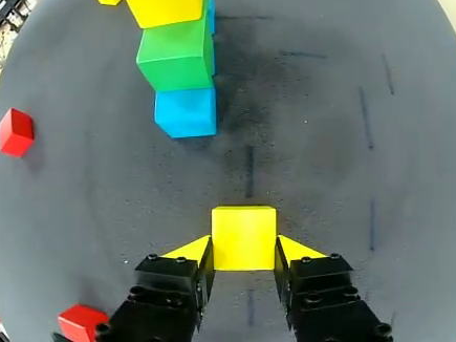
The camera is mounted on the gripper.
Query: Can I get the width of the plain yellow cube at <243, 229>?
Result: 29 mm
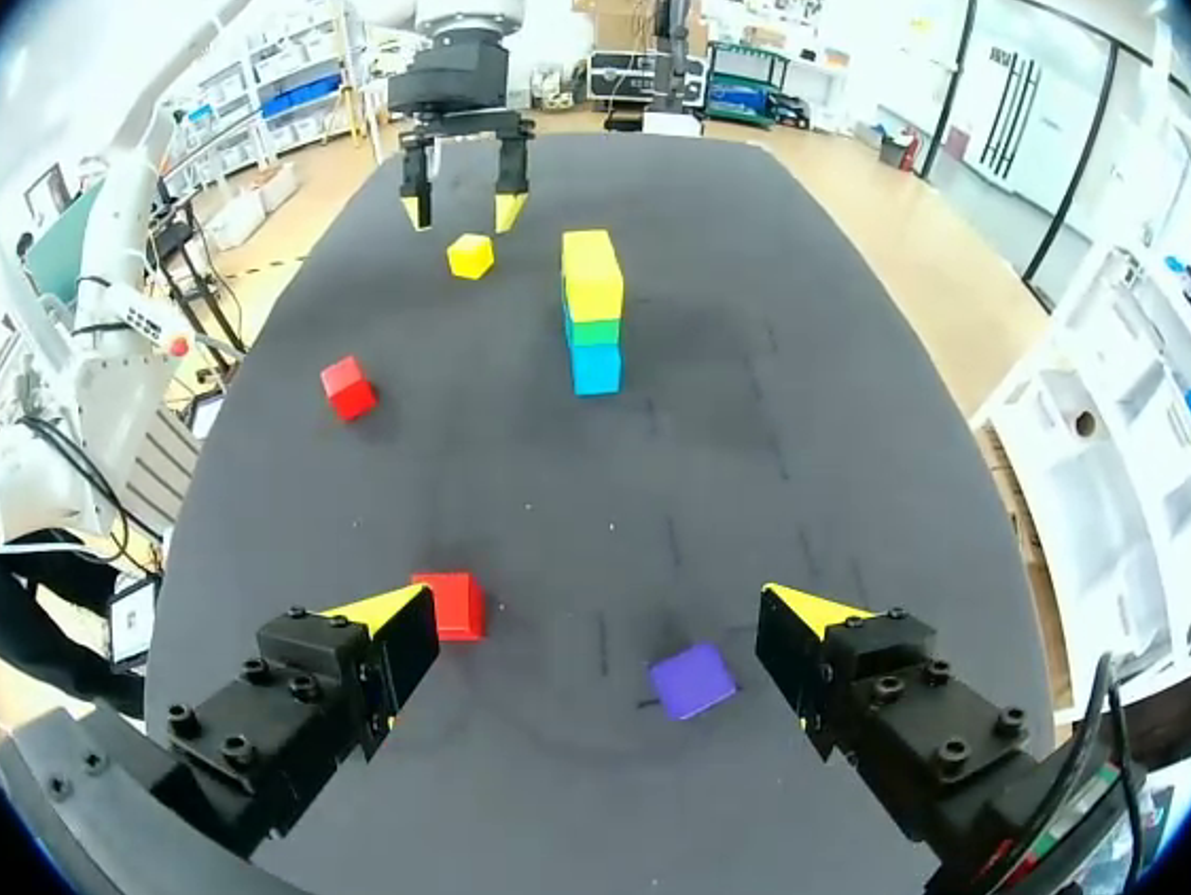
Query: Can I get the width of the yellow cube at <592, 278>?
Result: 33 mm
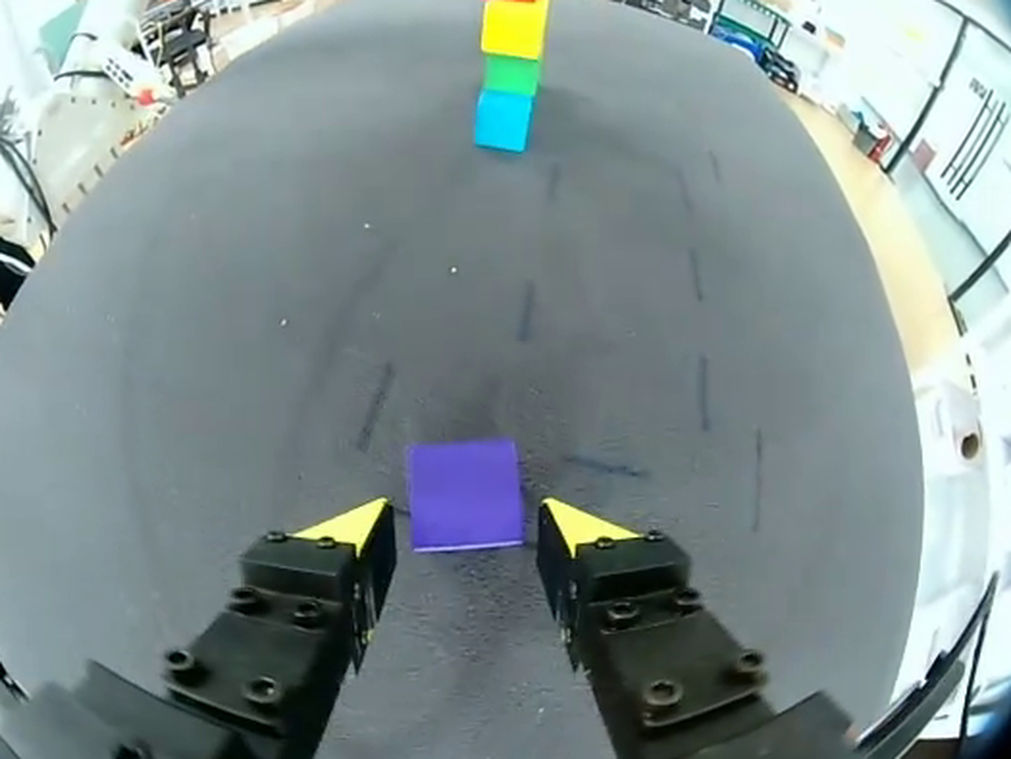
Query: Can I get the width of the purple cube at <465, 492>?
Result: 28 mm
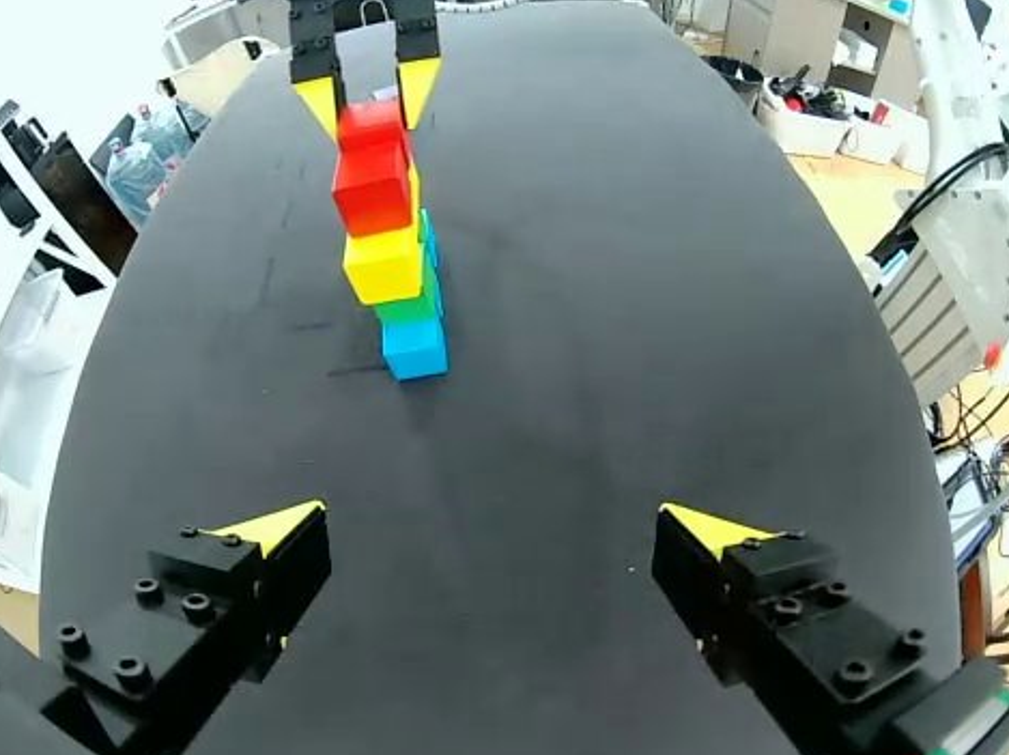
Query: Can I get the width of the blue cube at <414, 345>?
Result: 34 mm
